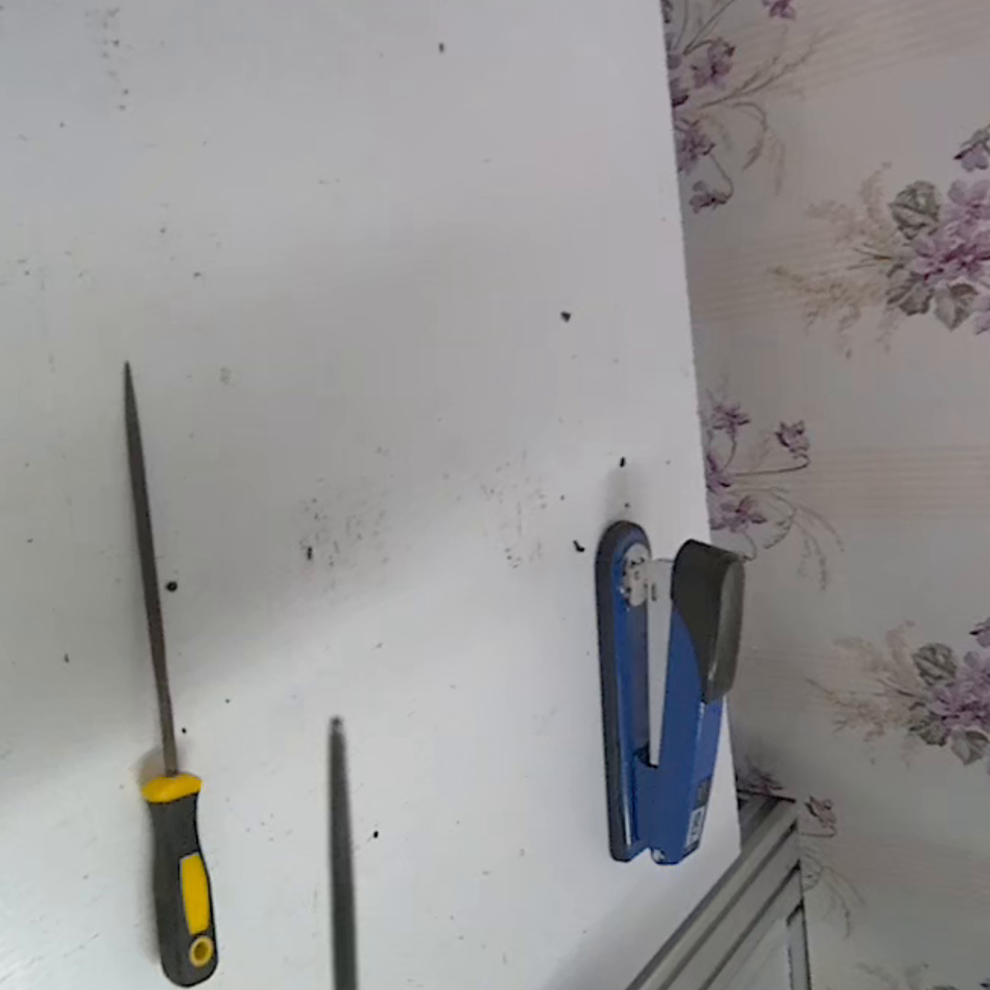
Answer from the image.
object length the blue stapler at (662, 770)	5.5 inches
camera depth of the blue stapler at (662, 770)	19.4 inches
3D dist the blade at (125, 365) to the blue stapler at (662, 770)	12.5 inches
the blue stapler at (662, 770) breadth	2.3 inches
